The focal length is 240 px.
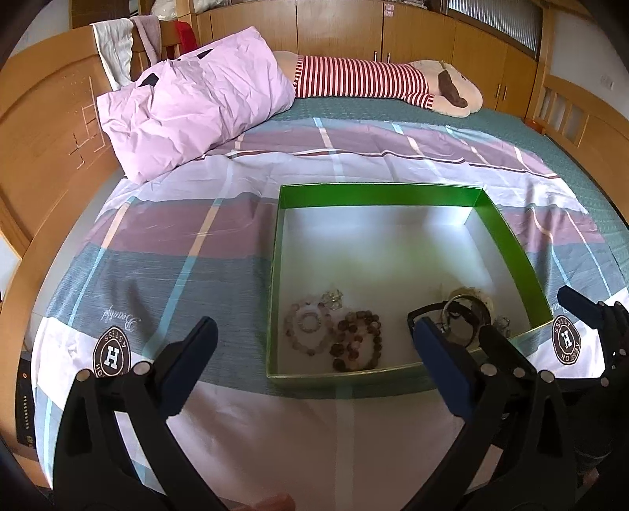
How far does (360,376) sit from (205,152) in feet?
1.774

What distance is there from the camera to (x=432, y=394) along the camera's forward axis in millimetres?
183

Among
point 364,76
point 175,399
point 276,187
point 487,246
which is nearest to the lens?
point 175,399

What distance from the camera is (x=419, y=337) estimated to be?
0.338ft

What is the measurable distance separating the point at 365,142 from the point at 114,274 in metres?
0.555

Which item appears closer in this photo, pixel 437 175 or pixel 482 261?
pixel 482 261

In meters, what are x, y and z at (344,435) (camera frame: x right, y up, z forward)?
(0.027, -0.164, 0.167)

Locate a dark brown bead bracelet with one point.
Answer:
(358, 346)

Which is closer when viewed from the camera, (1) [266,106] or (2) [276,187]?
(2) [276,187]

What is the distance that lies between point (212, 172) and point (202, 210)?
0.383ft

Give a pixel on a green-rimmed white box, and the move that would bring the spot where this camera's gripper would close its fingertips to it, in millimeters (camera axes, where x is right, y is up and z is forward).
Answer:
[379,193], offset (80, 103, 151)

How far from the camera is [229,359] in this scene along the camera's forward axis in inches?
8.45

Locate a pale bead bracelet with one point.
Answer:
[309,328]

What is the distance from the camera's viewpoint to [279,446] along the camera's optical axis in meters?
0.160

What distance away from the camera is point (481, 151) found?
51.1 centimetres

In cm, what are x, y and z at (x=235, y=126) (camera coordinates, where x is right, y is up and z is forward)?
(-19.1, 29.7, 50.8)

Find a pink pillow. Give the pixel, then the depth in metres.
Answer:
(193, 106), 0.422 metres

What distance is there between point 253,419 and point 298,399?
0.154ft

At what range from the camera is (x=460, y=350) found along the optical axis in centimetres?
7.6

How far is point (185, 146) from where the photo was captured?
0.444 meters

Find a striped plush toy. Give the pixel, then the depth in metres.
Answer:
(377, 83), 0.733 metres

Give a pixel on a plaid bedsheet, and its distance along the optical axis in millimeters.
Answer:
[169,252], 307 millimeters

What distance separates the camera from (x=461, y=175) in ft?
1.389
